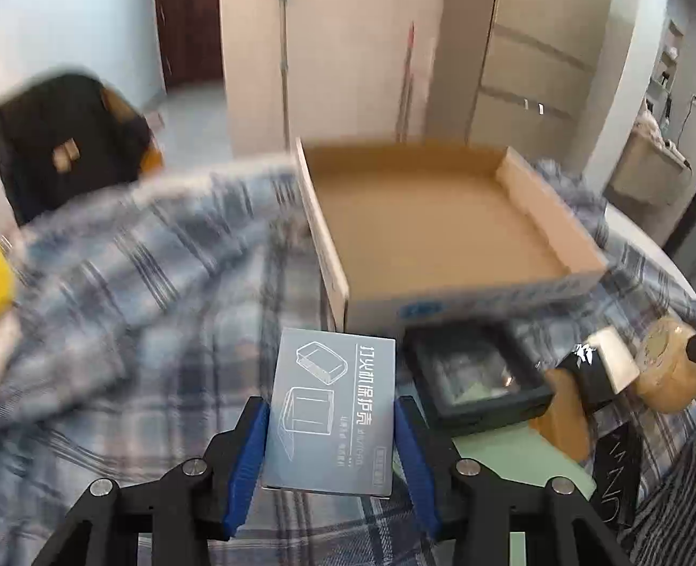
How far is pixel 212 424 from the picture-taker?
154mm

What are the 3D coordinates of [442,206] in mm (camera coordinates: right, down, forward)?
(90, -74, 300)

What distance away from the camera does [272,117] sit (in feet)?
4.48

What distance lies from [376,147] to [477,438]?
26.4 cm

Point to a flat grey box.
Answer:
(331,413)

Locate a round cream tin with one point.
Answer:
(669, 365)

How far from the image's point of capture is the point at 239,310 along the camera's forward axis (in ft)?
0.64

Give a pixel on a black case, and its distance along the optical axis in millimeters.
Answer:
[476, 375], 187 millimeters

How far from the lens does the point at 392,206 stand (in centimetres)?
29.0

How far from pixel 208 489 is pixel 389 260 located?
0.20m

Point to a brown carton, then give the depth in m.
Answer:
[567,413], 0.152 m

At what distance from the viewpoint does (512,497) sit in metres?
0.06

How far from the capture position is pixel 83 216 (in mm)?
256

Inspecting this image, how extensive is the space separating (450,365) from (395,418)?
3.87 inches

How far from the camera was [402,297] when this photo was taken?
0.18m

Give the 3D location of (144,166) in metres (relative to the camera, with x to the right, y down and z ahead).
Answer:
(-1.237, -0.762, 1.671)

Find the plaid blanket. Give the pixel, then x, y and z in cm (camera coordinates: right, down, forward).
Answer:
(117,306), at (-15.8, 1.2, 18.7)

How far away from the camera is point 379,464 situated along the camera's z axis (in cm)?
9.6

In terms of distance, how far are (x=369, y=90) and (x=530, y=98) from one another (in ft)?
2.34

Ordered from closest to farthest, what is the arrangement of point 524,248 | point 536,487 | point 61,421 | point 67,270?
point 536,487, point 61,421, point 67,270, point 524,248

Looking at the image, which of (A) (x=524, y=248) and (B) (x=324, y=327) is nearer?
(B) (x=324, y=327)

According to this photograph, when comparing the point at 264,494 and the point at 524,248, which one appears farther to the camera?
the point at 524,248

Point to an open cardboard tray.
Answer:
[439,225]
